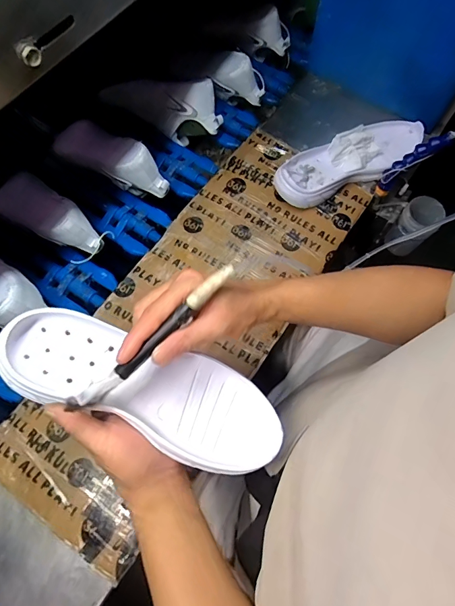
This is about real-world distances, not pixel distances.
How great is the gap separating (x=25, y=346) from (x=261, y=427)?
239mm

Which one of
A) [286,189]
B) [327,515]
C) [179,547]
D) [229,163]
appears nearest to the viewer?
[327,515]

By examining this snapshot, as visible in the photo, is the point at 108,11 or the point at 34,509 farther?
the point at 108,11

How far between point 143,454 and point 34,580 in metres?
0.25

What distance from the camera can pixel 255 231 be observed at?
61.5 cm

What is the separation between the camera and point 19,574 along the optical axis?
19.09 inches

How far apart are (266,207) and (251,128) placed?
0.739ft

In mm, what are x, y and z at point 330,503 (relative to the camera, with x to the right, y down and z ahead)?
(77, 147, 286)

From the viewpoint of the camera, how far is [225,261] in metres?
0.60

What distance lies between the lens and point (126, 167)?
1.949 ft

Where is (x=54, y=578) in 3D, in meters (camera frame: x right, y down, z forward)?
(-0.199, 0.318, 0.483)

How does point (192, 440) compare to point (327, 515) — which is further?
point (192, 440)

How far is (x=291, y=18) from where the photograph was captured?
0.81 m

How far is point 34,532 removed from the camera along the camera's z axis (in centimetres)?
49.8

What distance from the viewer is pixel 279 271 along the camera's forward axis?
0.59 m

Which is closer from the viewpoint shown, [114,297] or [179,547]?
[179,547]

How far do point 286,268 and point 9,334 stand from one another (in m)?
0.38

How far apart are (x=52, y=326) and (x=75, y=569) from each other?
0.992 ft

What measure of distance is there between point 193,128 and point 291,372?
48.8 cm

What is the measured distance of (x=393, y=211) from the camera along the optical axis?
2.263ft

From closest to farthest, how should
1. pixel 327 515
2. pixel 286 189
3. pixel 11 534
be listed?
pixel 327 515 < pixel 11 534 < pixel 286 189

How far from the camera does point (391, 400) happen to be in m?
0.29

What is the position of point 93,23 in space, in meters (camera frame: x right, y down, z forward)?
(-0.235, -0.492, 0.648)
